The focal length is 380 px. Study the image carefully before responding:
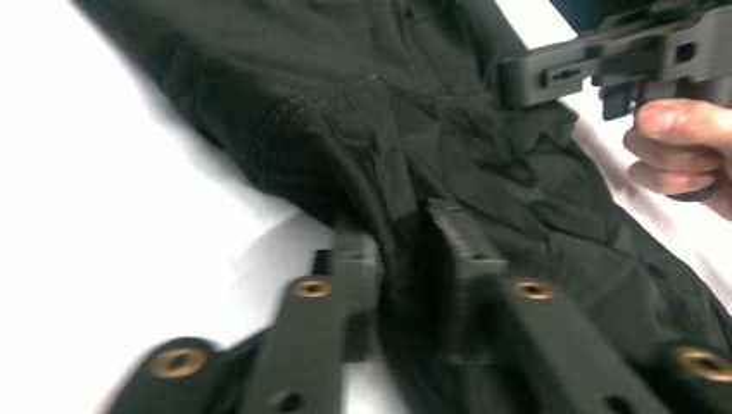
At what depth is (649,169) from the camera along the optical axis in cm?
21.9

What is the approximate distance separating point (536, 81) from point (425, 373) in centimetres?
15.6

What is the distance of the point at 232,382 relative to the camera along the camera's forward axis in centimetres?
5.4

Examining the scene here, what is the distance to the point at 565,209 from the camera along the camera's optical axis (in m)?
0.177

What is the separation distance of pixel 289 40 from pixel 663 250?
0.232m

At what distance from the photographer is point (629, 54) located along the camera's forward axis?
0.575 ft

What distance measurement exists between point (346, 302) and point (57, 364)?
59 mm

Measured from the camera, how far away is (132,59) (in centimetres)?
9.0

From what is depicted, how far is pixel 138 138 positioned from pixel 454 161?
10.2 cm

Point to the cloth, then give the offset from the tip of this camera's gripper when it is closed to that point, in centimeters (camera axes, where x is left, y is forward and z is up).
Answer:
(415,112), offset (-0.9, 2.6, 4.2)

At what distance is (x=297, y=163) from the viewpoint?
8.8 cm

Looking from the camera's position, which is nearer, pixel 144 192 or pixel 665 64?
pixel 144 192

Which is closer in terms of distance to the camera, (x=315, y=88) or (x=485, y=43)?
(x=315, y=88)

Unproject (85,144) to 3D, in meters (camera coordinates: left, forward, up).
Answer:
(0.071, 0.094, 0.016)

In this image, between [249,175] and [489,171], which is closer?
[249,175]

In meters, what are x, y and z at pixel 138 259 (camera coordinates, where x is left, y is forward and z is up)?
(0.054, 0.088, -0.012)

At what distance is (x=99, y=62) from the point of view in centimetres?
9.7

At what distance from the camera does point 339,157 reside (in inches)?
3.36
